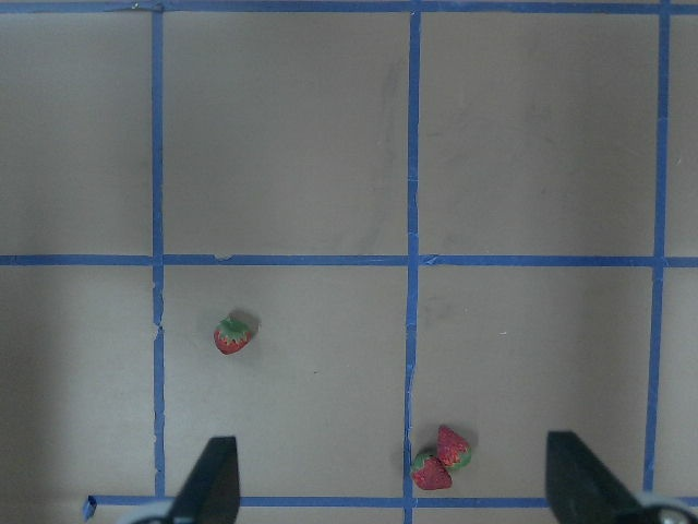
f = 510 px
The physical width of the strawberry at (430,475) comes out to 3.4 centimeters.
